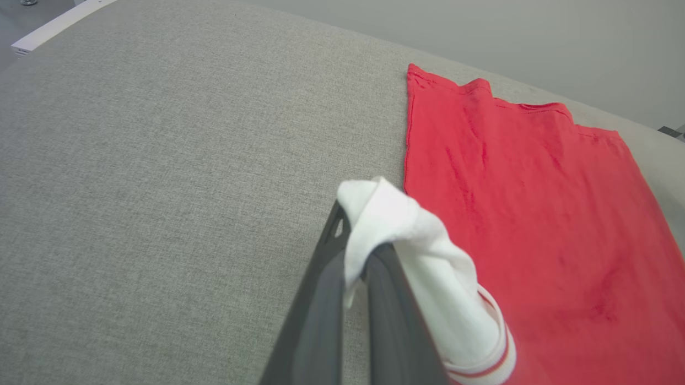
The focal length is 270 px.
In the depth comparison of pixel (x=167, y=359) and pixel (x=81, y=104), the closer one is pixel (x=167, y=359).
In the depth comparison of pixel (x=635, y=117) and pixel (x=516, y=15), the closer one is pixel (x=516, y=15).
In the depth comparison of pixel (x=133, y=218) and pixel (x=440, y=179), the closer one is pixel (x=133, y=218).
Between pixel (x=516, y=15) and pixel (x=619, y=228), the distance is 46.6 cm.
